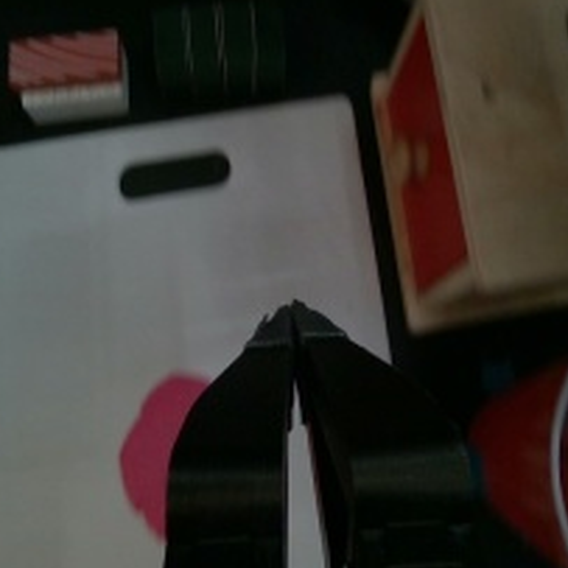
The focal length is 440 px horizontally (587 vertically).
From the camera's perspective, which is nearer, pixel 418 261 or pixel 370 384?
pixel 370 384

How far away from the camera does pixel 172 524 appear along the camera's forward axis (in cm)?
7.0

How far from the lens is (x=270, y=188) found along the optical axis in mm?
311

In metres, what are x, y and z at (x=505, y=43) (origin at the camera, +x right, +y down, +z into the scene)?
(0.119, -0.097, 0.237)

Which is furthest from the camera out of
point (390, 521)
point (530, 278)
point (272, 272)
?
point (272, 272)

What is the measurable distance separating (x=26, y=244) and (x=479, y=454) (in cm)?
31.6

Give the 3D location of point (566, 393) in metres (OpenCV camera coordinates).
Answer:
(0.135, 0.039, 0.212)

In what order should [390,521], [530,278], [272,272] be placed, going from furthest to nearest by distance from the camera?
[272,272], [530,278], [390,521]

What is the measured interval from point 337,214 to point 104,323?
16.9 centimetres

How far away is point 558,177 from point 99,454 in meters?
0.290

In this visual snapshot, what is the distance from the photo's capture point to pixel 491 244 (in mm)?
220

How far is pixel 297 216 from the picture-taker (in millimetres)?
310

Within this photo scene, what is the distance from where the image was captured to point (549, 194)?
0.741 feet

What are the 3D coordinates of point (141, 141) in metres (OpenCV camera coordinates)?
(-0.102, -0.076, 0.306)

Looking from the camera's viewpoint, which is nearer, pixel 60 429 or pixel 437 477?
pixel 437 477

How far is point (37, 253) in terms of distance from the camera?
290 mm

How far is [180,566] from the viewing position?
6.8cm

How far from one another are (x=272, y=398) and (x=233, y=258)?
21.7cm

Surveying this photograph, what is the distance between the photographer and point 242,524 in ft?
0.230

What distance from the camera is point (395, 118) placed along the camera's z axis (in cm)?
30.6

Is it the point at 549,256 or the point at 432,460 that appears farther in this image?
the point at 549,256

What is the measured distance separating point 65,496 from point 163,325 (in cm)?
10.0

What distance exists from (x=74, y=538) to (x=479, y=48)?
1.043 ft
